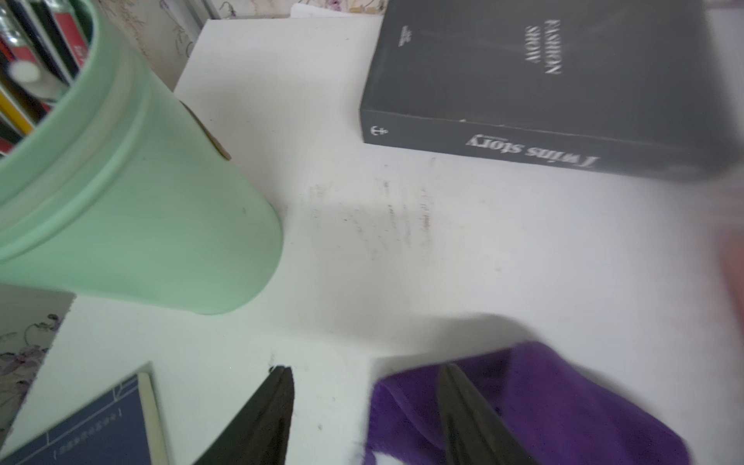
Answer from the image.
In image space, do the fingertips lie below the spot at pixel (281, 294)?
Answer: Yep.
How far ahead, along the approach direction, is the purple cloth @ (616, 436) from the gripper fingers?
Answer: 0.015 meters.
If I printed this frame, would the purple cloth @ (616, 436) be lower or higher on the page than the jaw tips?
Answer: Lower.
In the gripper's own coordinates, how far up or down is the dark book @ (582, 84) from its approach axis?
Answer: 0.091 meters up.
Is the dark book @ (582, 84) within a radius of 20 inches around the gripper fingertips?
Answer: Yep.
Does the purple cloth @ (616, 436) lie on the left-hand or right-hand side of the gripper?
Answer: Right.
